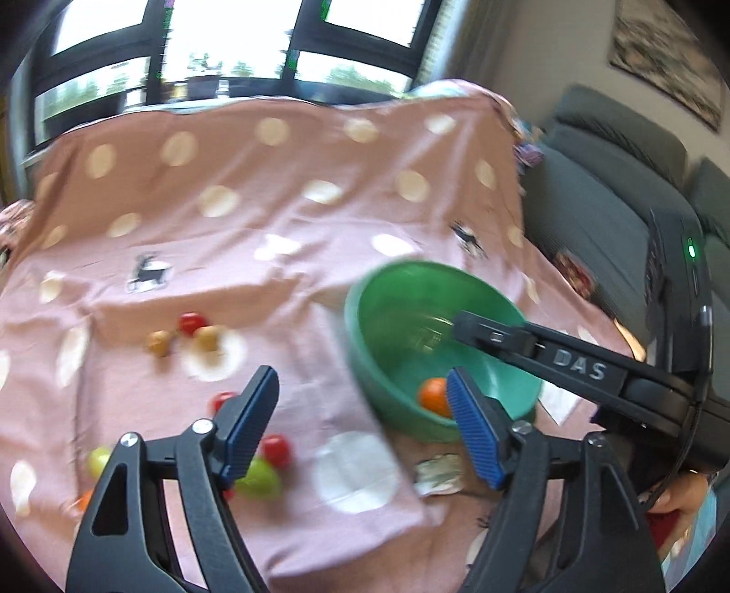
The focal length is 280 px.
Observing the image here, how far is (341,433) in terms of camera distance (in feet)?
0.684

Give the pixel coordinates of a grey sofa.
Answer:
[607,192]

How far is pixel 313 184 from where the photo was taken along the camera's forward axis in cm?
50.5

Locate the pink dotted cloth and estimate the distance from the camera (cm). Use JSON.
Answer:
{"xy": [256, 219], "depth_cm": 42.2}

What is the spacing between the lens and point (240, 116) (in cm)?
43.4

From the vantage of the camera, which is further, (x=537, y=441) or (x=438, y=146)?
(x=438, y=146)

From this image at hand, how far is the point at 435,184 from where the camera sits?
561mm

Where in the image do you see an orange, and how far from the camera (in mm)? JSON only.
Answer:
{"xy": [434, 396], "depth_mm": 236}

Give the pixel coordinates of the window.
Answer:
(219,50)

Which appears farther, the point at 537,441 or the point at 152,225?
the point at 152,225

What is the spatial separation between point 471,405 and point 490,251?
54.0cm

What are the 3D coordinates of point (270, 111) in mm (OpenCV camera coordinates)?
(-199, -390, 464)

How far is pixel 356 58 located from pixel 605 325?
1.366m

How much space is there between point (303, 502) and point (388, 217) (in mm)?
489

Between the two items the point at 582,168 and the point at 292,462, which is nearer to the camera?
the point at 292,462

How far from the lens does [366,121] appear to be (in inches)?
21.50

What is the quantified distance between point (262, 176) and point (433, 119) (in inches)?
16.61

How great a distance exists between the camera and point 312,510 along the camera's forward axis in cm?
16.5

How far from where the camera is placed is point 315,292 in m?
0.299

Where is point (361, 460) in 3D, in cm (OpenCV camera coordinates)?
(-0.4, 12.6, 19.2)

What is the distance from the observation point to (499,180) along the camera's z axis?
584 millimetres
